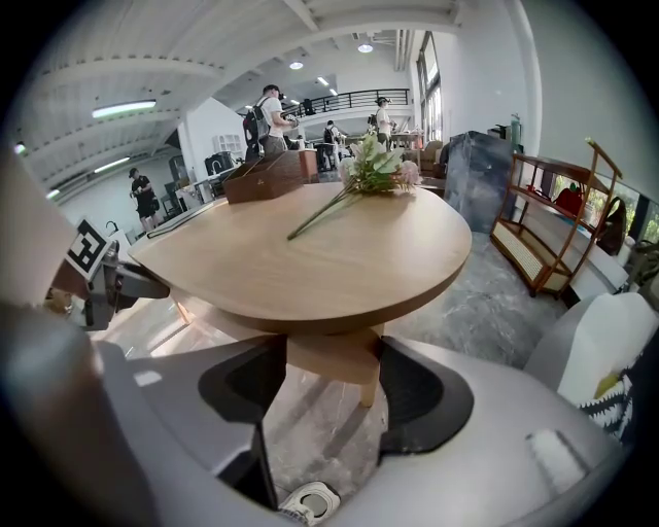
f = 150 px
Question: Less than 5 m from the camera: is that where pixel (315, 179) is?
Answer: yes

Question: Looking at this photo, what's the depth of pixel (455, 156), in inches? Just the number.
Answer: 38.3

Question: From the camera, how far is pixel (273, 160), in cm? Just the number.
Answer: 38.9

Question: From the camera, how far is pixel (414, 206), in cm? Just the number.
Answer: 19.9

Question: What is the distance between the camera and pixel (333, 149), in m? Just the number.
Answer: 4.035

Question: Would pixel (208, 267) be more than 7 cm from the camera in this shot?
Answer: yes

